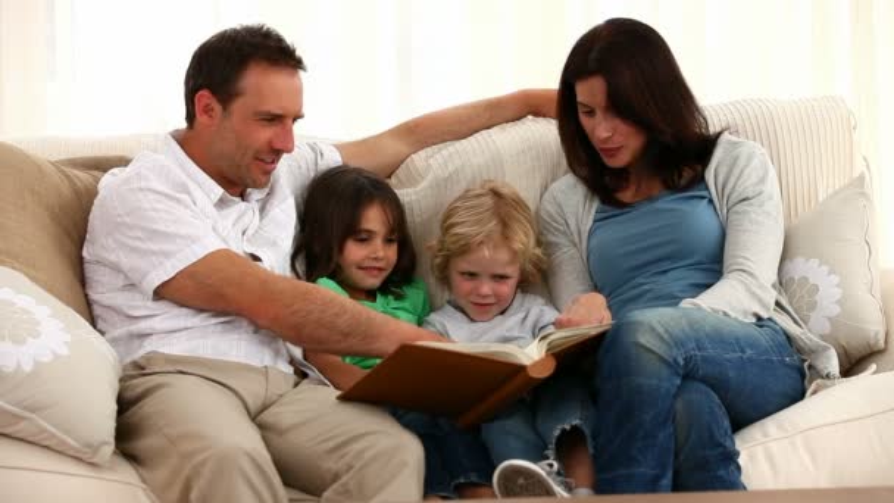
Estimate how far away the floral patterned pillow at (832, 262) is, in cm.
531.2
